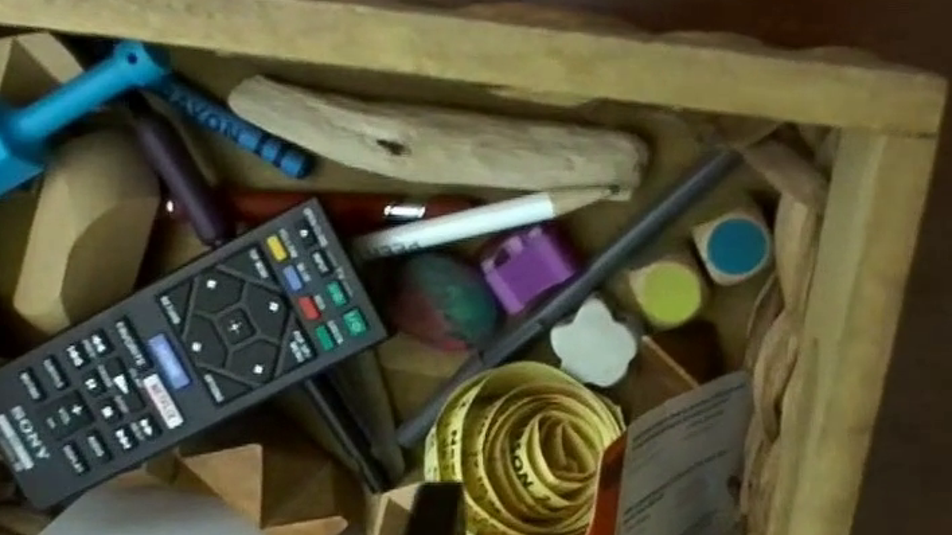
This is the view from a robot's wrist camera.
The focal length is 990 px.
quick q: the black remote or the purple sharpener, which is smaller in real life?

The purple sharpener

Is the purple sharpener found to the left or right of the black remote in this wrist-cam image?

Right

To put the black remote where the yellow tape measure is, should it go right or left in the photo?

Right

